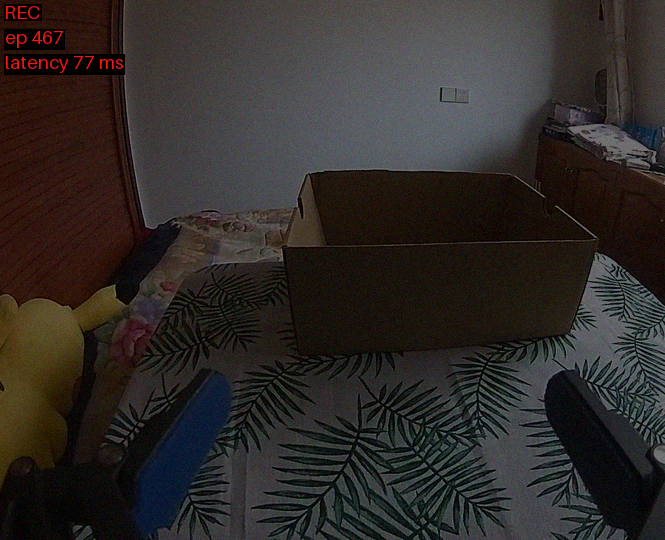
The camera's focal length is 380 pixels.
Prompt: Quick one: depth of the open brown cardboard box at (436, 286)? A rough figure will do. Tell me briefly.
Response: 0.3 metres from the camera.

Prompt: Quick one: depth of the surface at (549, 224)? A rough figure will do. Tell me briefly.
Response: 0.4 metres from the camera.

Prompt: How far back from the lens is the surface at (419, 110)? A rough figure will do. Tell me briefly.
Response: About 2.0 metres.

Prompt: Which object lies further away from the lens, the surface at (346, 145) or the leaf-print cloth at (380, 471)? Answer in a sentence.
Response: The surface at (346, 145) is farther.

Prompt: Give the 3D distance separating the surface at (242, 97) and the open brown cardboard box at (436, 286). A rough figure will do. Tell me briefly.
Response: approx 2.0 metres

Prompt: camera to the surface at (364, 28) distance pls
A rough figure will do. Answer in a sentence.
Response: It's 1.7 metres away.

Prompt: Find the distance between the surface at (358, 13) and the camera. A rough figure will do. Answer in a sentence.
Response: Its depth is about 1.7 metres.

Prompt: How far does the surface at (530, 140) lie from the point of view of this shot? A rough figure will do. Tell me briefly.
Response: Approximately 2.0 metres.

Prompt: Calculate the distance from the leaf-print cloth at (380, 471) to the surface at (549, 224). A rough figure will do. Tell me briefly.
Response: Straight line: 0.3 metres.

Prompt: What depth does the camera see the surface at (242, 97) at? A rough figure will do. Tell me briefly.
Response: Somewhere near 1.9 metres.

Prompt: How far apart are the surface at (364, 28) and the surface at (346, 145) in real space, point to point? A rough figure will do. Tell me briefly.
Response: About 0.7 metres apart.

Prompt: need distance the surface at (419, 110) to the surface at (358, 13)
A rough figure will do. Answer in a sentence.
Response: My estimate is 0.7 metres.

